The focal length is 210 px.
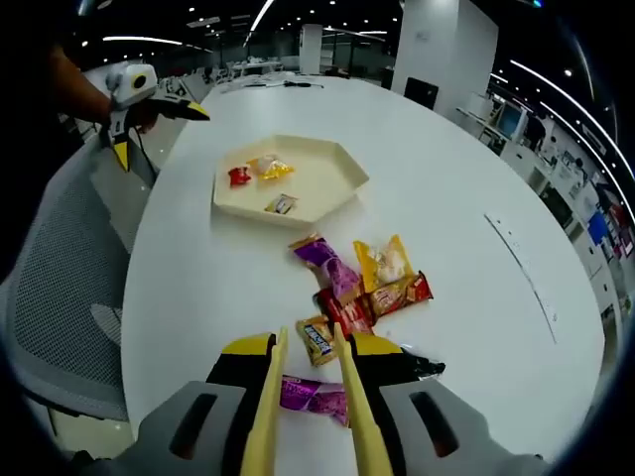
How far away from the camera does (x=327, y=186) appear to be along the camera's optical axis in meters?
0.29

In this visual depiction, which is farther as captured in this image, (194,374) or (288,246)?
(288,246)

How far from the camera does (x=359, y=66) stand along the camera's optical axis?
4198 millimetres

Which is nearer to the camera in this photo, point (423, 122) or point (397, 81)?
point (423, 122)

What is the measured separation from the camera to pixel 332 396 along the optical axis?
12.4 cm

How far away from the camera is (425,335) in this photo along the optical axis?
0.555ft

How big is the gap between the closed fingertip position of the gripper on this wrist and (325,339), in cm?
4.2

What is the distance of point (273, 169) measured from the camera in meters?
0.28

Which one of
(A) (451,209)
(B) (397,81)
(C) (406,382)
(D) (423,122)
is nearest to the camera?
(C) (406,382)

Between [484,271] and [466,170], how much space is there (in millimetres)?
340

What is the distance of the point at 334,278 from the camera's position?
0.599ft

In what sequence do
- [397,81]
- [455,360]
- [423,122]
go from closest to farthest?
[455,360]
[423,122]
[397,81]

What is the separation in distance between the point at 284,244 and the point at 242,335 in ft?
0.35

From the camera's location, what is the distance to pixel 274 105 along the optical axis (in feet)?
1.93

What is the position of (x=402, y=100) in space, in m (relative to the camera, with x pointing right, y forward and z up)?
(0.500, 0.902, 0.800)

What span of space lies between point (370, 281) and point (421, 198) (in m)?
0.20

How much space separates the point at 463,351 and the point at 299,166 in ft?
1.13

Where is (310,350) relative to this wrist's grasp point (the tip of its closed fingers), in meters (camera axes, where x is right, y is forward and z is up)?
(-0.014, 0.031, -0.035)

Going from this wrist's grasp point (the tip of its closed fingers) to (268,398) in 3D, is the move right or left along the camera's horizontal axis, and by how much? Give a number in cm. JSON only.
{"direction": "left", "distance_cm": 2.6}

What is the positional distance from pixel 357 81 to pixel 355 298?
5.515 feet

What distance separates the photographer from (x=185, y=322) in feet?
0.54

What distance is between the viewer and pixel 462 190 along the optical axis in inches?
13.47

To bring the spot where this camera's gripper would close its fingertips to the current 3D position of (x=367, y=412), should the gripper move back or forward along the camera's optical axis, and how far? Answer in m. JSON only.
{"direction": "back", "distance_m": 0.078}

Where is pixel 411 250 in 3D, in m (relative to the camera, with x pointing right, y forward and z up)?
(0.119, 0.236, -0.009)

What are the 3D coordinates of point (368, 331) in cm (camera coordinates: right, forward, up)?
(4.6, 16.0, -7.5)

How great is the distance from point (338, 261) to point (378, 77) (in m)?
6.35
